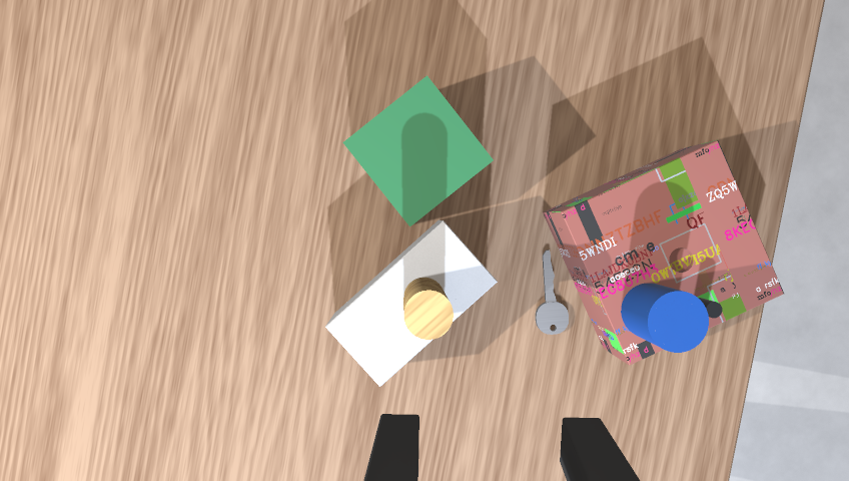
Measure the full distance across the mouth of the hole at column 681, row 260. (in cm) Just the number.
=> 1.3
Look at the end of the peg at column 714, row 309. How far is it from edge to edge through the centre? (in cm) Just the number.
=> 0.8
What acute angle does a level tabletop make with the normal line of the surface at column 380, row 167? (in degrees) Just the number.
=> 90
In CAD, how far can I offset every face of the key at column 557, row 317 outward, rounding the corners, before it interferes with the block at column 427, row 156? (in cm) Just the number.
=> 6.3
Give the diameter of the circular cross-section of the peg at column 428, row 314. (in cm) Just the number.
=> 2.1
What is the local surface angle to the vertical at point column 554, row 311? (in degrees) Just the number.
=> 90
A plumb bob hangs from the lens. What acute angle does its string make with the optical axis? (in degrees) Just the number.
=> 3
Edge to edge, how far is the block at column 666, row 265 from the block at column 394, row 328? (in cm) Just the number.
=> 4.6
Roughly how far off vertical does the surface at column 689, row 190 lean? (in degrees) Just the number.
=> 90
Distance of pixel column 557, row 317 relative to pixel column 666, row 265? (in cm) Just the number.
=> 7.4
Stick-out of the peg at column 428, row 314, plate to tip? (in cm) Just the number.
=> 6.4
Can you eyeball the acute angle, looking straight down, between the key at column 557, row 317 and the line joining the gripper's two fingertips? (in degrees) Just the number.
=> 85
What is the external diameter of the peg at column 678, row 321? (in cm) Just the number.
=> 3.0
